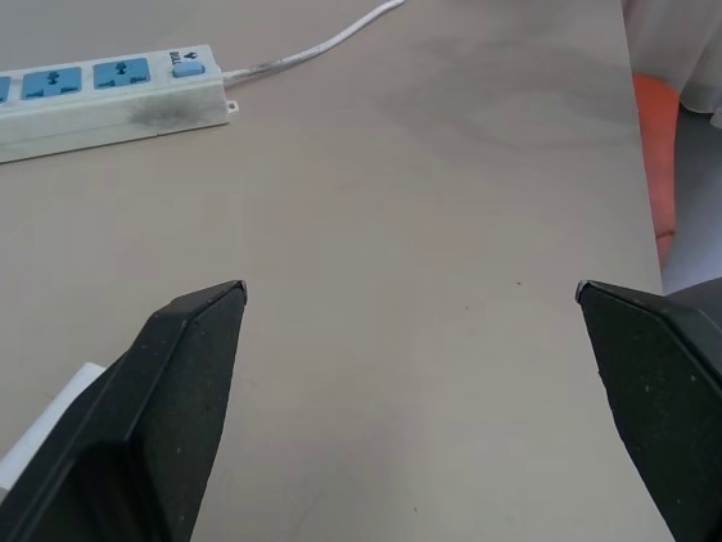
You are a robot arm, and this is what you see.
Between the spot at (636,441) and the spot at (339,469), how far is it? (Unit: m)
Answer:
around 0.136 meters
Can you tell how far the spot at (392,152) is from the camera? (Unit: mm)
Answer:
around 323 millimeters
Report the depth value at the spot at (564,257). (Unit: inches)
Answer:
around 10.7 inches
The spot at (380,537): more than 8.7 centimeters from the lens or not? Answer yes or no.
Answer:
yes
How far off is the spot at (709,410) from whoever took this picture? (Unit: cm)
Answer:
around 6.4 centimeters
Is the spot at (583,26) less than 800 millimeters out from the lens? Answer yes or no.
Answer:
yes
